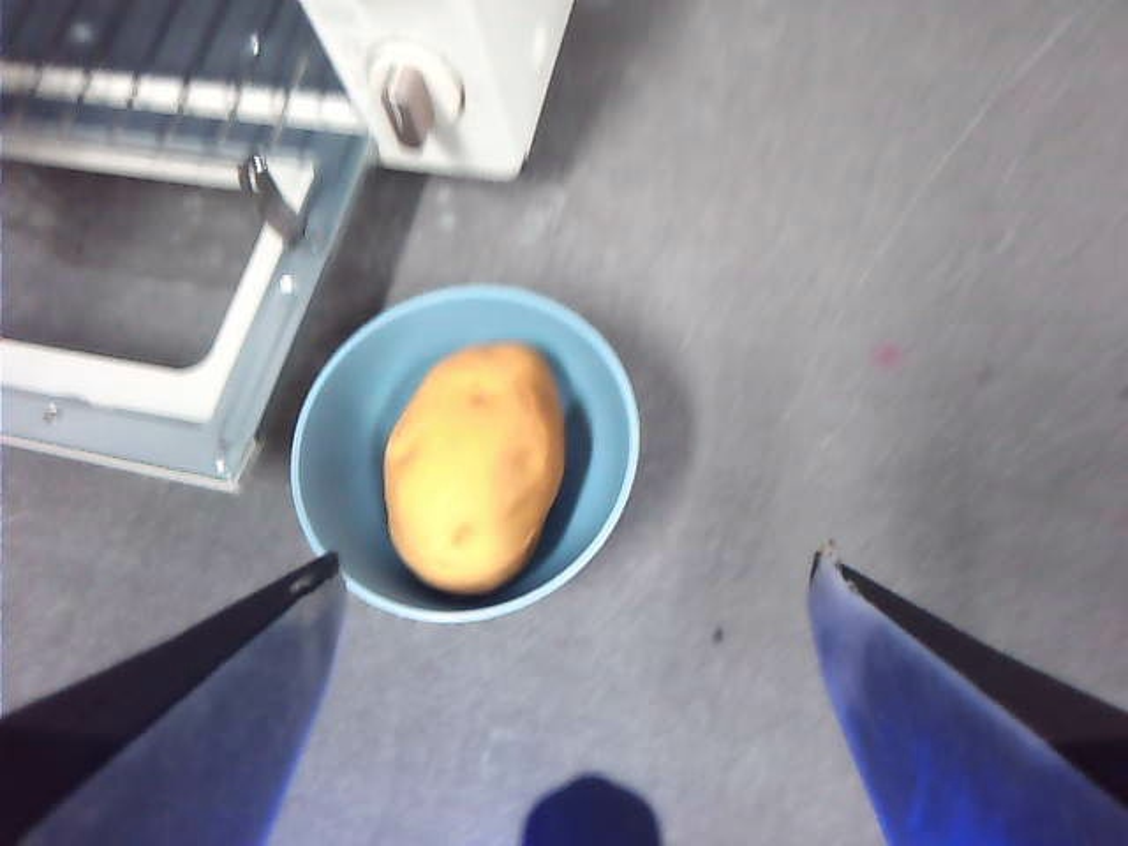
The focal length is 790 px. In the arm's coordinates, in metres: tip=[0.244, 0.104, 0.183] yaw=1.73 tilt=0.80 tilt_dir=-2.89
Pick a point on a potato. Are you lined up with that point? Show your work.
Potato: pixel (478, 462)
Going straight down, the gripper lands at: (618, 687)
Gap right in the picture ≈ -0.044 m
Gap up in the picture ≈ 0.066 m
Picture right, in the arm's axes = (cos(yaw), sin(yaw)) = (cos(1.73), sin(1.73)) = (-0.159, 0.987)
Picture up, in the arm's axes = (-sin(yaw), cos(yaw)) = (-0.987, -0.159)
Move = gap right × picture right + gap up × picture up = -0.044 × (-0.159, 0.987) + 0.066 × (-0.987, -0.159) = (-0.058, -0.054) m
Target = tip + move = (0.244, 0.104) + (-0.058, -0.054) = (0.186, 0.050) m
Distance to move = √((-0.058)² + (-0.054)²) = 0.079 m
Lined up (within 0.02 m)? 0.079 ≥ 0.02, so no
